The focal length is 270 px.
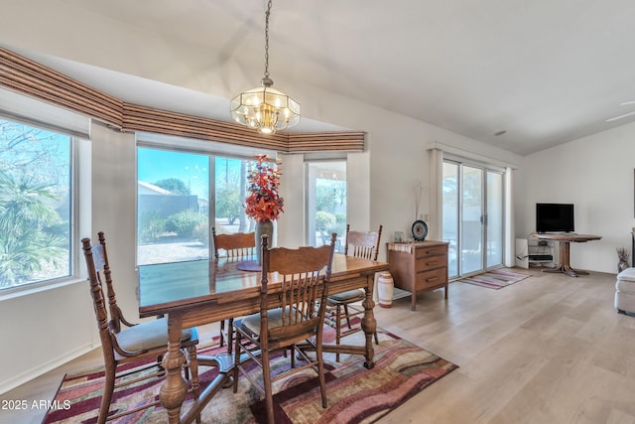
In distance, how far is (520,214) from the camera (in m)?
6.22

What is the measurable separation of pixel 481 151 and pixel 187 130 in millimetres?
4985

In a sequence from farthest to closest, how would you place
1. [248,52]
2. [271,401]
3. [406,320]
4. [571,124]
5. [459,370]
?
[571,124] → [406,320] → [248,52] → [459,370] → [271,401]

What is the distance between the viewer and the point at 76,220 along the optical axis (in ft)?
7.78

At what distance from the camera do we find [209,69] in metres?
2.39

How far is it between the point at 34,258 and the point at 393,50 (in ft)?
11.4

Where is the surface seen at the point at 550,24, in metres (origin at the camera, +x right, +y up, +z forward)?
(2.02, 1.63, 2.35)

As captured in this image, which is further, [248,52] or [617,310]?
[617,310]

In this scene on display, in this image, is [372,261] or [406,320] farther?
[406,320]

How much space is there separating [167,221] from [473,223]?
5083mm

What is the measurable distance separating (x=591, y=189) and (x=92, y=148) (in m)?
8.00

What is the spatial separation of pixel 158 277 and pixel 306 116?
2104 millimetres

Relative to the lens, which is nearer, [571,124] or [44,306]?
[44,306]

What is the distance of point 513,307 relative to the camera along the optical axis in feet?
11.1

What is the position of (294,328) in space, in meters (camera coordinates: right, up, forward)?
(-0.14, -0.69, 1.60)

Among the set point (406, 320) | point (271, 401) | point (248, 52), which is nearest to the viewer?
point (271, 401)

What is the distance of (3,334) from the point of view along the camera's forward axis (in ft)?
6.07

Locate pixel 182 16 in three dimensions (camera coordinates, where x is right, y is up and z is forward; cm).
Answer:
(-100, 144, 199)

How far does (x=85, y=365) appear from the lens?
2119mm

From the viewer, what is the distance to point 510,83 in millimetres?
3236

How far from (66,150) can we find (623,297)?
19.6 ft

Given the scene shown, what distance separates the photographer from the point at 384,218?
3.60 metres

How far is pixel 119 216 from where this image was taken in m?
2.53
